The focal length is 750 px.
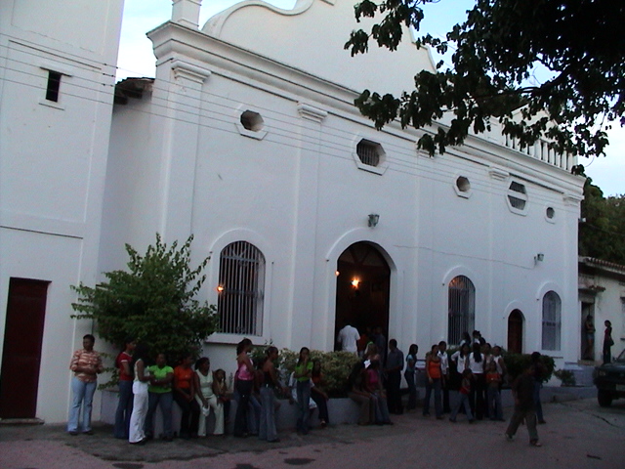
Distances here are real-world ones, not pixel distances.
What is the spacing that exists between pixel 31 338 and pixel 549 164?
1619cm

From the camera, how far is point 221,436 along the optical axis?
11883mm

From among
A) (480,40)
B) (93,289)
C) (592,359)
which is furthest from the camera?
(592,359)

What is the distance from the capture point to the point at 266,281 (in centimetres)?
1494

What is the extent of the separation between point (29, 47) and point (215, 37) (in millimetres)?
3584

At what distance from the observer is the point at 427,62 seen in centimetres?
1922

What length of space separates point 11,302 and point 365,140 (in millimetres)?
8875

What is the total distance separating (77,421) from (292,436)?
344 cm

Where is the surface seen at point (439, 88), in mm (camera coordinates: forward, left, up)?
(10453, -1782, 2041)

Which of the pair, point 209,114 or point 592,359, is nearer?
point 209,114

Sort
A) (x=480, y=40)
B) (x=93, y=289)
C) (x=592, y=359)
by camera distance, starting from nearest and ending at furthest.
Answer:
(x=480, y=40)
(x=93, y=289)
(x=592, y=359)

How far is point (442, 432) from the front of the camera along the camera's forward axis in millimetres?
13617

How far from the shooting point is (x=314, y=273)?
15.9m

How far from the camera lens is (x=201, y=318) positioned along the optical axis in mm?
12594

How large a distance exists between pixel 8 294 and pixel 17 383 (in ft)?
4.53

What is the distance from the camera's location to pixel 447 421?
14930mm

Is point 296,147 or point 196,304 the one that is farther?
point 296,147

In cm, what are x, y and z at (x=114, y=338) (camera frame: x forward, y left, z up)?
(1222, 323, -170)

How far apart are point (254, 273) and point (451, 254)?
6.32 m

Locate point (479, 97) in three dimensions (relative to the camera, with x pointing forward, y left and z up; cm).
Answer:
(1085, -243, 199)

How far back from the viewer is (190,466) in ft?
32.1

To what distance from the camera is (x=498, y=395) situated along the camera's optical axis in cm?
1542

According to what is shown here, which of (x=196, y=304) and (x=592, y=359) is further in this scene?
(x=592, y=359)
